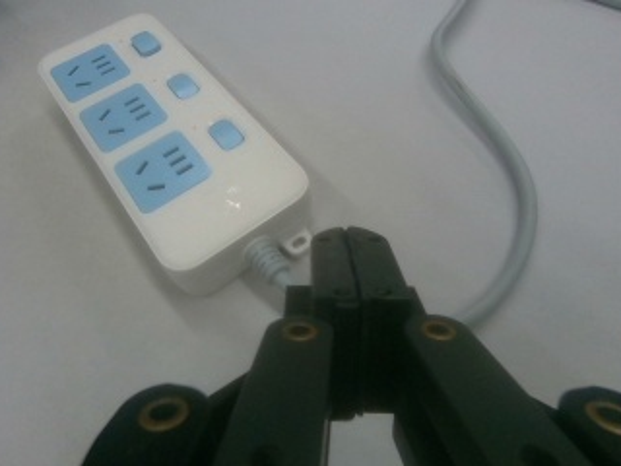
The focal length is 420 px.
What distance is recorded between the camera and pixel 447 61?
247mm

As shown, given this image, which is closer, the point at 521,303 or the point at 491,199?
the point at 521,303

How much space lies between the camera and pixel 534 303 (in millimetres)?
179

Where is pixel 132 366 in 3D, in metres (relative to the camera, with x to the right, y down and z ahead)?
(-0.073, 0.055, 0.173)

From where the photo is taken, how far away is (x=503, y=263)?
188 millimetres

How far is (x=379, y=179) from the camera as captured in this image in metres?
0.213

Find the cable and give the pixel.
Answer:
(524, 197)

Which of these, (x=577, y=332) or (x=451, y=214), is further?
(x=451, y=214)

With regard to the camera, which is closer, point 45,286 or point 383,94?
point 45,286

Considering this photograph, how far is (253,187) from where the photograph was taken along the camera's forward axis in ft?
0.584

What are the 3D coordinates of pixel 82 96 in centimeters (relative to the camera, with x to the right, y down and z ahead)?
(-11.5, -6.9, 21.0)

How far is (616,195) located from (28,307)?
0.917 feet

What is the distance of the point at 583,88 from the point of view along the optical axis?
23.9cm

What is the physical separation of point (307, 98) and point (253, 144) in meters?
0.070

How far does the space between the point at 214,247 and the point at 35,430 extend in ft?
0.326

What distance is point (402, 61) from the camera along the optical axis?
0.254 m

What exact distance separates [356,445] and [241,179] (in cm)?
11.4

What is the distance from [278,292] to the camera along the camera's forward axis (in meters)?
0.186
